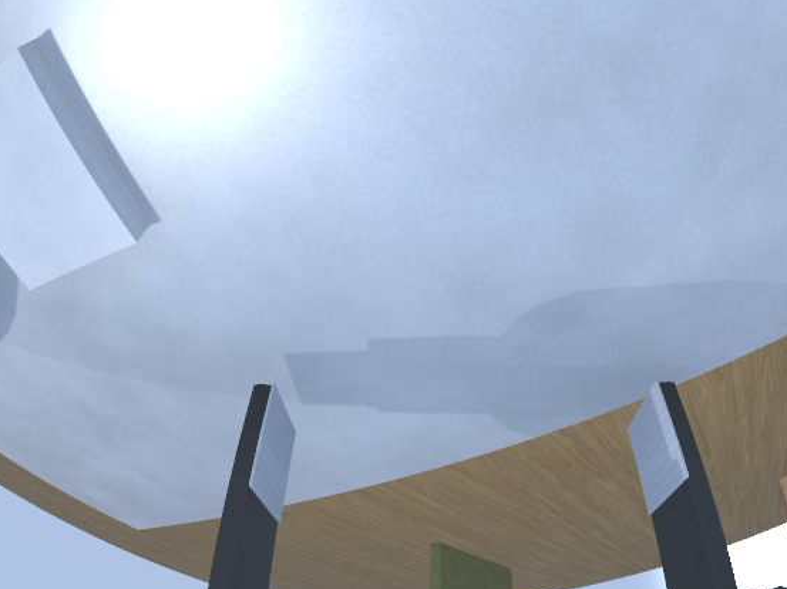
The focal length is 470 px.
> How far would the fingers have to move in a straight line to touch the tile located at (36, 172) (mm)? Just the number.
116
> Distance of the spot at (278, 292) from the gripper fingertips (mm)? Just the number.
56
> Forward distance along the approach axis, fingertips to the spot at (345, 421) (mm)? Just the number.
9
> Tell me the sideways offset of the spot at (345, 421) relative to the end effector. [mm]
left 36
